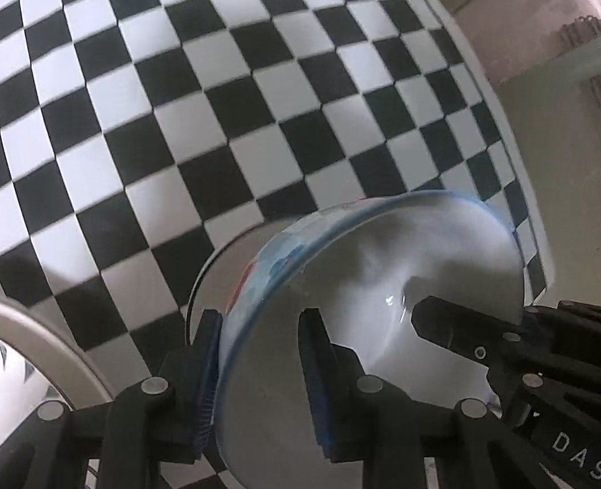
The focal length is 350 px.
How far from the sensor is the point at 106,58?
0.596 feet

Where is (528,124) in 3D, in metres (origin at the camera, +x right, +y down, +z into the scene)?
(0.324, -0.159, 0.389)

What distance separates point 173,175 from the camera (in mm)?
198

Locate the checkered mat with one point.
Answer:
[171,97]

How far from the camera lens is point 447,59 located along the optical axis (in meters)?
0.270

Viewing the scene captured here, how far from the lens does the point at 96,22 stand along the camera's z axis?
17.8cm

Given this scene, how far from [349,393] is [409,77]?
0.258 metres

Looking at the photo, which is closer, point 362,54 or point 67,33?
point 67,33

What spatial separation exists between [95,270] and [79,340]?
4.6 centimetres

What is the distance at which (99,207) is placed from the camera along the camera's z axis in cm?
18.3

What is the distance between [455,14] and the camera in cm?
36.7

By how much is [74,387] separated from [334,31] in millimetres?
300

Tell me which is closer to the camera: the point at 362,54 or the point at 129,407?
the point at 129,407

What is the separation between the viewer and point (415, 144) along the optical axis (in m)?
0.253

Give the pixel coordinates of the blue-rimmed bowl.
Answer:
[370,296]

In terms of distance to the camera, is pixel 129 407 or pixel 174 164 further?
pixel 174 164

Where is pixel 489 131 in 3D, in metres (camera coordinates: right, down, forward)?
(0.181, -0.102, 0.281)

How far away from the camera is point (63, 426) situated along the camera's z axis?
0.187 ft
